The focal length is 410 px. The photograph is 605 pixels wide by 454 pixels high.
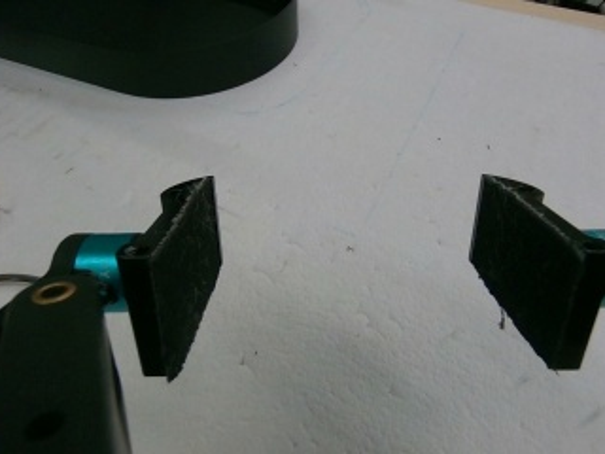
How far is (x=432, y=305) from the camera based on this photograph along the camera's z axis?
0.157 metres

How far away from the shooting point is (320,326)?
0.153 meters

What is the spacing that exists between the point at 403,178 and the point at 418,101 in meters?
0.066

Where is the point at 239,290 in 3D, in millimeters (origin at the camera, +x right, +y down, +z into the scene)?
(-25, 25, 164)

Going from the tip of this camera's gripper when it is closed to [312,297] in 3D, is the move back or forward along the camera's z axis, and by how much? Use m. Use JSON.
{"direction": "forward", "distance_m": 0.049}

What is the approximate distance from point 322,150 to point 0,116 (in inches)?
7.39

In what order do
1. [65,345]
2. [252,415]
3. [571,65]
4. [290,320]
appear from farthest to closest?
[571,65] > [290,320] > [252,415] > [65,345]

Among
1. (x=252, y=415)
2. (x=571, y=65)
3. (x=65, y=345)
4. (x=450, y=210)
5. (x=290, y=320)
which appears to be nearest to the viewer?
(x=65, y=345)

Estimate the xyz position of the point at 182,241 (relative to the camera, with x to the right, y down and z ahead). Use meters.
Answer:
(-0.025, 0.003, 0.087)

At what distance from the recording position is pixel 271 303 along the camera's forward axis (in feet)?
0.525

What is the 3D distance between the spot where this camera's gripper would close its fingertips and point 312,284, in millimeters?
55

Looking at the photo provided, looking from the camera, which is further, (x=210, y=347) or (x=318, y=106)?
(x=318, y=106)

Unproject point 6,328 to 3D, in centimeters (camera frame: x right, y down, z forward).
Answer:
(-4.5, 1.5, 6.3)

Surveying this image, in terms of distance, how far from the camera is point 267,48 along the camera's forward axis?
9.77 inches

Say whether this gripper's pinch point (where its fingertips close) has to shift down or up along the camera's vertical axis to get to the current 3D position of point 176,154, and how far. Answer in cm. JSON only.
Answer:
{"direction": "up", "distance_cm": 4.4}

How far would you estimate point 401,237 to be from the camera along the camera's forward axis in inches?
6.99

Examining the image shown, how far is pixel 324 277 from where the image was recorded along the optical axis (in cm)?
16.6

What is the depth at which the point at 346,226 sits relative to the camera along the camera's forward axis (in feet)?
0.599

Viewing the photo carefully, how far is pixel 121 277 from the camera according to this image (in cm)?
7.4

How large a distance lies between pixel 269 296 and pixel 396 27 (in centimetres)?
23.1

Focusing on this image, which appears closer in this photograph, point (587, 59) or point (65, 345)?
point (65, 345)

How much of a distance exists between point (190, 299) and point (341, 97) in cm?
18.4

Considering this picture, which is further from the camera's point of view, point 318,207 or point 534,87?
point 534,87

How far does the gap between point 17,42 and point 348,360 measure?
27.8 centimetres

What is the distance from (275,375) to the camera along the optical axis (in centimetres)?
14.3

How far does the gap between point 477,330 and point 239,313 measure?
0.089 metres

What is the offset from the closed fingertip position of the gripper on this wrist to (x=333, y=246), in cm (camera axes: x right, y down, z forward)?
(0.2, 0.2, 6.3)
